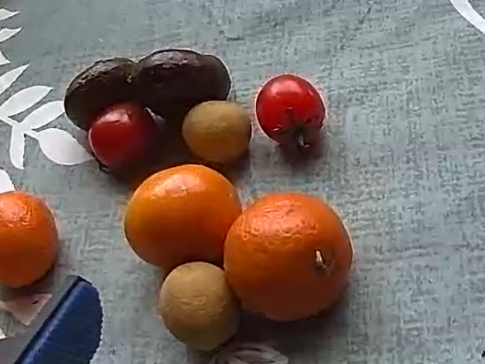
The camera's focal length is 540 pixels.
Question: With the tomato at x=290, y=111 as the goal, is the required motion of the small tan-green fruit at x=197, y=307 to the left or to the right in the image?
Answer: right

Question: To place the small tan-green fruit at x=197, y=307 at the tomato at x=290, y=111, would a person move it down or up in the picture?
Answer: up

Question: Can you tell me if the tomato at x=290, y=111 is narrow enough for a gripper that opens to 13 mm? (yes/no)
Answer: No.

